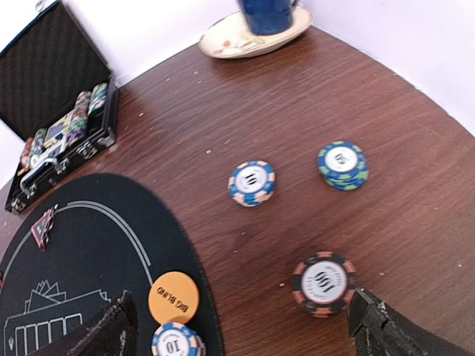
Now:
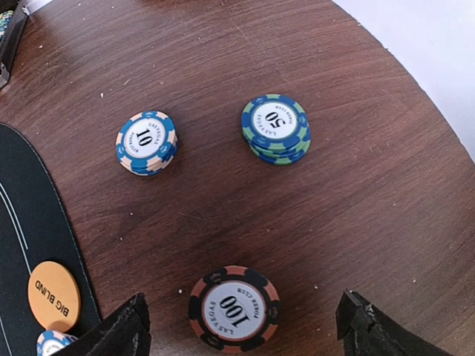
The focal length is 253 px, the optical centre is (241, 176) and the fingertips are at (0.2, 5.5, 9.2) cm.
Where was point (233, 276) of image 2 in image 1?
[323, 258]
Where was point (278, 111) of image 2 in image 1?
[343, 152]
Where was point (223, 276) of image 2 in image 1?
[316, 258]
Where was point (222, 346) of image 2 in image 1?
[317, 309]
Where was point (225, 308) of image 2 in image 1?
[318, 280]
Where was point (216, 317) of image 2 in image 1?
[311, 288]
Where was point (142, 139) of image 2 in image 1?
[249, 180]
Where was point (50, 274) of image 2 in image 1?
[172, 281]
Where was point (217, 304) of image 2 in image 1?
[312, 278]
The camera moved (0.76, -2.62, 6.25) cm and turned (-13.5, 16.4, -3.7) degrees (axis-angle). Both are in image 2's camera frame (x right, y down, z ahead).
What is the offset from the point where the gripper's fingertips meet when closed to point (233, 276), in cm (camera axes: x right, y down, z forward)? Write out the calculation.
Same point in image 1: (323, 258)
Lens distortion: small
Without the rotation = (323, 258) rotated by (13.5, -16.4, 3.7) degrees = (243, 196)
Disparity in y = 196 - 276 = -80 px
Pixels from centre = 196 - 176 = 20 px
Depth = (focal length · move down - pixels from centre · move ahead) / disparity = (253 · (-2.62) - 20 · 6.25) / (-80) = (-662.86 - 125) / (-80) = -787.86 / (-80) = 9.8 cm
Right of the camera ≈ -0.3 cm
Down from the camera ≈ 4.2 cm
From the fingertips = (right, down, depth) - fingertips = (-0.3, 4.2, 9.8) - (0.2, 5.5, 9.2) = (-0.5, -1.3, 0.6) cm
Between the fingers? maybe
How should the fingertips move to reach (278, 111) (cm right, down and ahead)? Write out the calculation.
Same point in image 1: (343, 152)
Lens distortion: too large to triangulate
Depth by eye ≈ 14.9 cm
Right of the camera = (x - centre x) · depth / focal length = (278 - 241) · 14.9 / 253 = 2.2 cm
Down from the camera = (y - centre y) · depth / focal length = (111 - 176) · 14.9 / 253 = -3.8 cm
From the fingertips = (right, down, depth) - fingertips = (2.2, -3.8, 14.9) - (0.2, 5.5, 9.2) = (2.0, -9.3, 5.7) cm
Between the fingers? no
